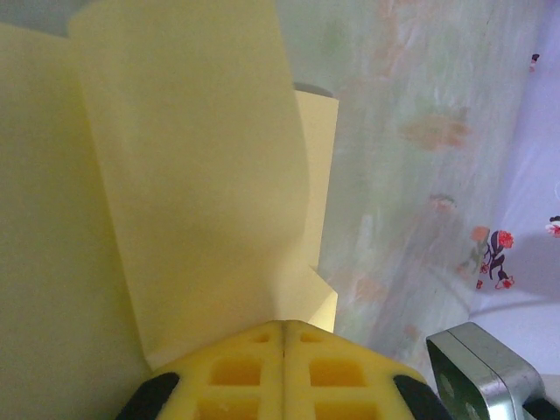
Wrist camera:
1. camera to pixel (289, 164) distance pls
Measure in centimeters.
9 centimeters
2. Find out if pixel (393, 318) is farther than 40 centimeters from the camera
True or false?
False
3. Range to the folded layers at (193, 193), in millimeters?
66 millimeters
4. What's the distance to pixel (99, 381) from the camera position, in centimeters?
6 centimeters
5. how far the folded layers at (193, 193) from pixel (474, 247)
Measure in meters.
0.47 meters
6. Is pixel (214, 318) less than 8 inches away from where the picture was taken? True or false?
True
